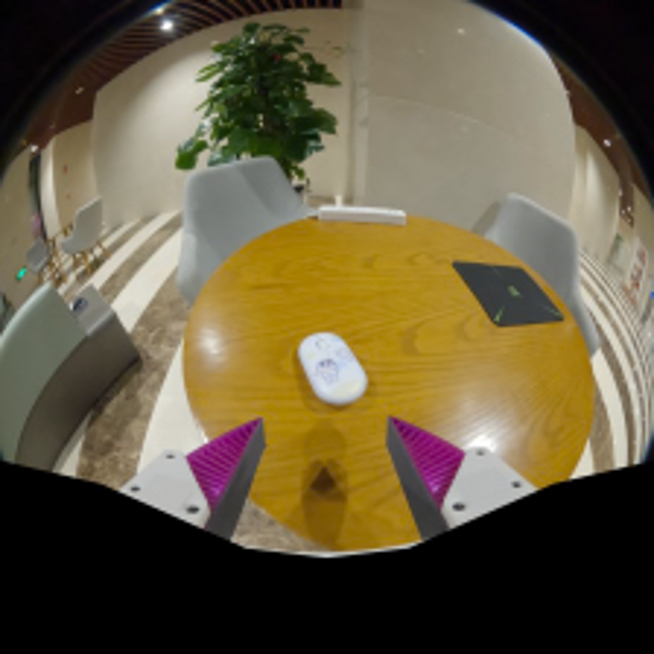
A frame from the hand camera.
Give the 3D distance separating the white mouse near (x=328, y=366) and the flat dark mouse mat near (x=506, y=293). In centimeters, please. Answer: 40.3 cm
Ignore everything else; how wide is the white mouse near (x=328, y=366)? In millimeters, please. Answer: 55 mm
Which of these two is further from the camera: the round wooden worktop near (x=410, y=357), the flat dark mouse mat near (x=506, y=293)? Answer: The flat dark mouse mat
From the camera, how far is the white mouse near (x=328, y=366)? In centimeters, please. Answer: 27.6 cm
